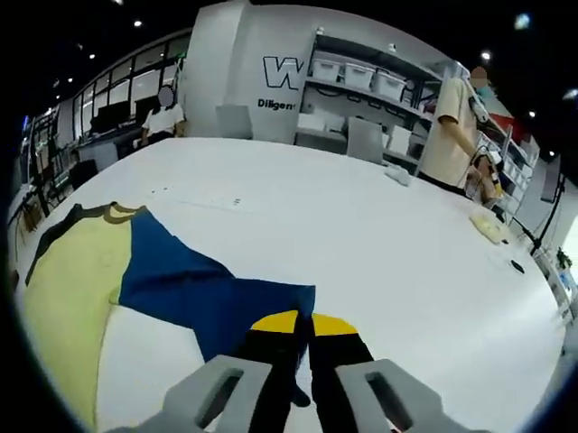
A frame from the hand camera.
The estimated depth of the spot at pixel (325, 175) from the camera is 0.589 m.
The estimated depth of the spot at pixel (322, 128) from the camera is 1.750 m.
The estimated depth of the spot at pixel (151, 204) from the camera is 0.322 m.
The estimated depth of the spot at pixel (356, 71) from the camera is 1.347 m.
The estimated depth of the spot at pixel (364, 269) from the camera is 0.283 m.
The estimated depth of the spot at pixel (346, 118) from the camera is 1.997 m.
